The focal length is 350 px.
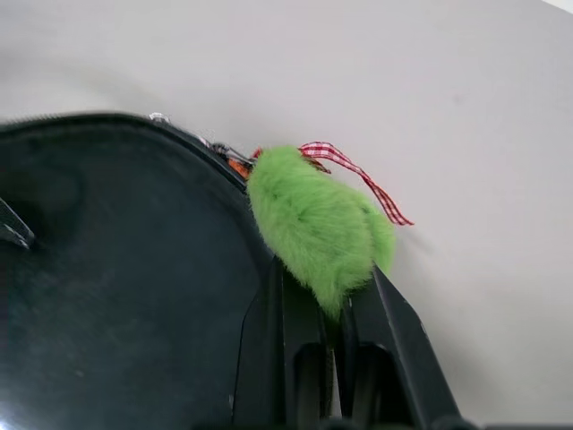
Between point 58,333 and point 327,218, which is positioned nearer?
point 327,218

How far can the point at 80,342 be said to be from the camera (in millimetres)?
103

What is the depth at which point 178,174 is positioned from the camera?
0.132m

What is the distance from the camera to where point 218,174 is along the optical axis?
5.07 inches

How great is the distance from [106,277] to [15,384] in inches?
1.44

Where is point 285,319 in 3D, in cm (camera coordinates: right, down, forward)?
(0.1, 1.9, 6.3)

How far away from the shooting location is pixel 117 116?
0.144 m

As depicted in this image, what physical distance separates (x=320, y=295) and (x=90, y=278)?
3.23 inches

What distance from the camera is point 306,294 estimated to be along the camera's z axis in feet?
0.219

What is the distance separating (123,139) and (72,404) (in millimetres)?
94

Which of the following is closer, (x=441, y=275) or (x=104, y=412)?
(x=104, y=412)

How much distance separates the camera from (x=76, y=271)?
0.113m

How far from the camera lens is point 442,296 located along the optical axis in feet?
0.414

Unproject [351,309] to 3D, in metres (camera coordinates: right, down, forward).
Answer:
(0.013, 0.017, 0.064)

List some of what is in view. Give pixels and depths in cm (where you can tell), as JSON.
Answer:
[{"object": "zipper", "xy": [157, 117], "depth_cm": 14.9}, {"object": "fuzzy green pom-pom", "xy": [318, 225], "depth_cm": 7.2}, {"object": "small red checked ribbon", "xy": [379, 193]}]

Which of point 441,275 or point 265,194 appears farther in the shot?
point 441,275

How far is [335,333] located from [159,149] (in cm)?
10.4

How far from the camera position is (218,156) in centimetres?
13.5
